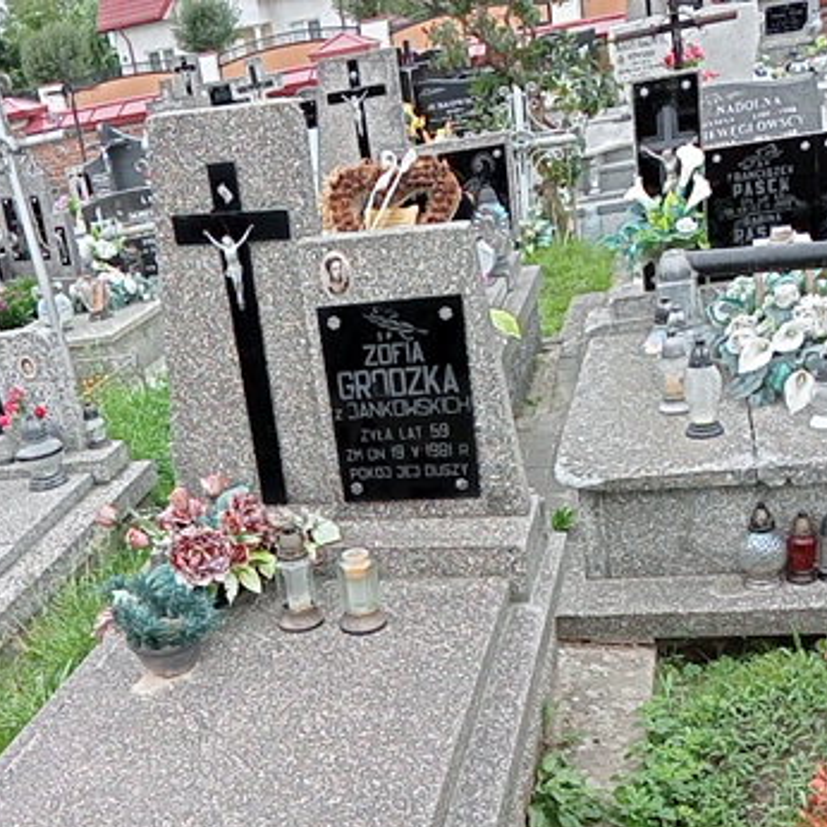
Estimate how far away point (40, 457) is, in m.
4.083
